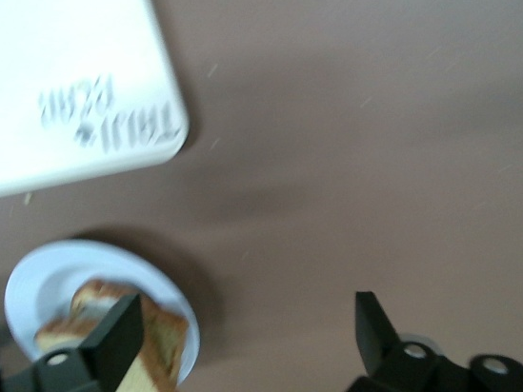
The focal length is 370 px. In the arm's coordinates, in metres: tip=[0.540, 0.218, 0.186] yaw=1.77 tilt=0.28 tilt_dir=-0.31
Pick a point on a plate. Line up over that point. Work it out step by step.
Plate: pixel (35, 283)
Where the gripper would land: (289, 157)
Error right in the picture ≈ -0.264 m
Error up in the picture ≈ -0.137 m
Picture right, in the arm's axes = (cos(yaw), sin(yaw)) = (cos(1.77), sin(1.77)) = (-0.198, 0.980)
Picture up, in the arm's axes = (-sin(yaw), cos(yaw)) = (-0.980, -0.198)
Move = error right · picture right + error up · picture up = -0.264 · (-0.198, 0.980) + (-0.137) · (-0.980, -0.198) = (0.187, -0.232) m
New position = tip + move = (0.540, 0.218) + (0.187, -0.232) = (0.727, -0.014) m
Length of the move = √(0.187² + (-0.232)²) = 0.298 m
Already lined up (within 0.02 m)? 0.298 ≥ 0.02, so no
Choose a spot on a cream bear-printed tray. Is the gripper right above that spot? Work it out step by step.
Cream bear-printed tray: pixel (53, 60)
Where the gripper would land: (289, 157)
Error right in the picture ≈ -0.213 m
Error up in the picture ≈ 0.087 m
Picture right, in the arm's axes = (cos(yaw), sin(yaw)) = (cos(1.77), sin(1.77)) = (-0.198, 0.980)
Picture up, in the arm's axes = (-sin(yaw), cos(yaw)) = (-0.980, -0.198)
Move = error right · picture right + error up · picture up = -0.213 · (-0.198, 0.980) + 0.087 · (-0.980, -0.198) = (-0.043, -0.226) m
New position = tip + move = (0.540, 0.218) + (-0.043, -0.226) = (0.497, -0.008) m
Length of the move = √((-0.043)² + (-0.226)²) = 0.230 m
Lined up (within 0.02 m)? 0.230 ≥ 0.02, so no
